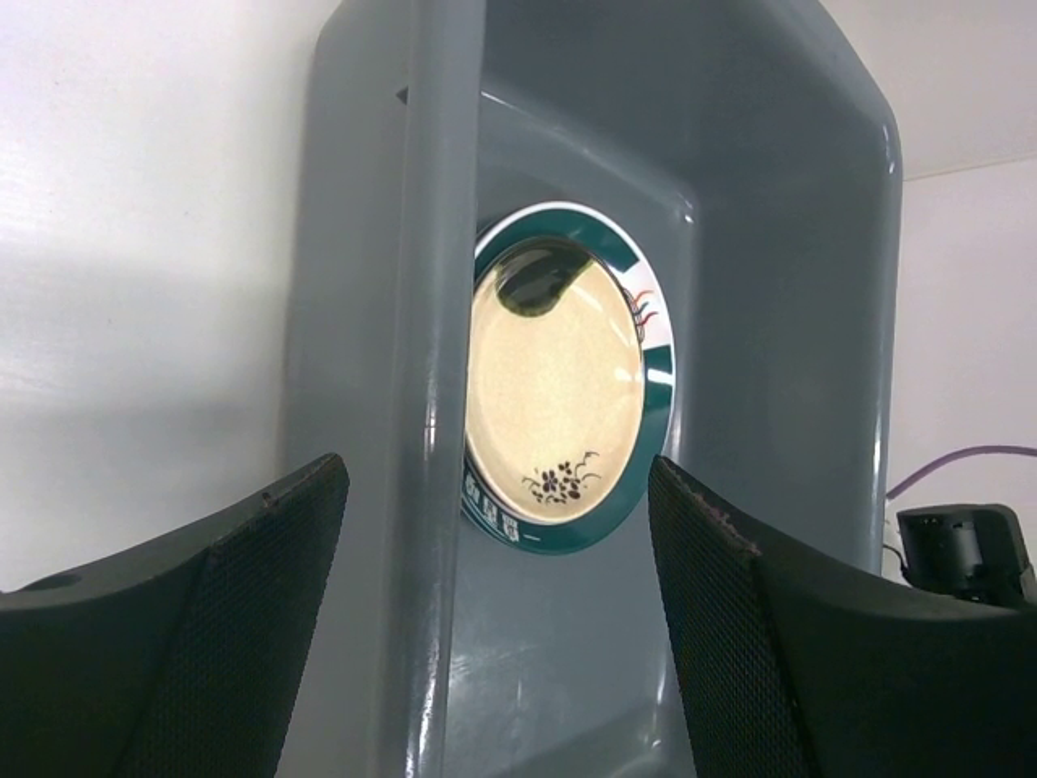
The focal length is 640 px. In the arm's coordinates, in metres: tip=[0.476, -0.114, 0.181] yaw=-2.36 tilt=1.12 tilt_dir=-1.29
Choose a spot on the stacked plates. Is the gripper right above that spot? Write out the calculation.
Stacked plates: at (551, 381)
Spot straight below the gripper: (443, 461)
Error right in the picture ~ 0.158 m
Error up in the picture ~ 0.029 m
Picture right, in the arm's axes = (cos(yaw), sin(yaw)) = (cos(-2.36), sin(-2.36)) = (-0.710, -0.704)
Picture up, in the arm's axes = (-sin(yaw), cos(yaw)) = (0.704, -0.710)
Move = error right * picture right + error up * picture up = 0.158 * (-0.710, -0.704) + 0.029 * (0.704, -0.710) = (-0.092, -0.132) m
Target = tip + move = (0.476, -0.114) + (-0.092, -0.132) = (0.384, -0.246) m
Distance to move = sqrt((-0.092)**2 + (-0.132)**2) = 0.161 m
Lined up (within 0.02 m)? 0.161 >= 0.02, so no
